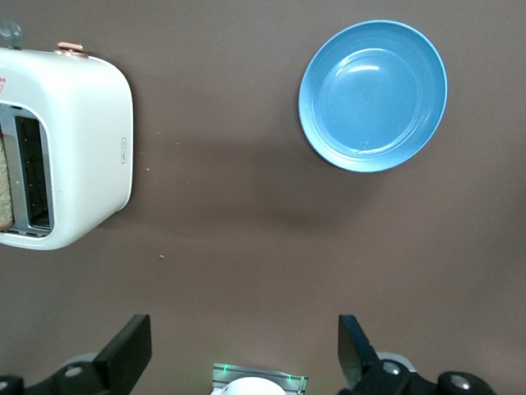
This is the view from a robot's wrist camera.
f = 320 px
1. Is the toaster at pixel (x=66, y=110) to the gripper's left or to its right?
left
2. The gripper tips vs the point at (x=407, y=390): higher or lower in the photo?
higher
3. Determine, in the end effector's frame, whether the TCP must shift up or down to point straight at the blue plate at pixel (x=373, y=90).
up
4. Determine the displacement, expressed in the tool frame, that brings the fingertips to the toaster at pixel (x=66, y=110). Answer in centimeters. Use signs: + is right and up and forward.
-19.6, 14.1, 17.6
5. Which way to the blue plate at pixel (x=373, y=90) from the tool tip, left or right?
right
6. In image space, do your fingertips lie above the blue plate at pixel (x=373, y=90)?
no
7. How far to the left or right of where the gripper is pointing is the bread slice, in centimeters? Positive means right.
-28.4
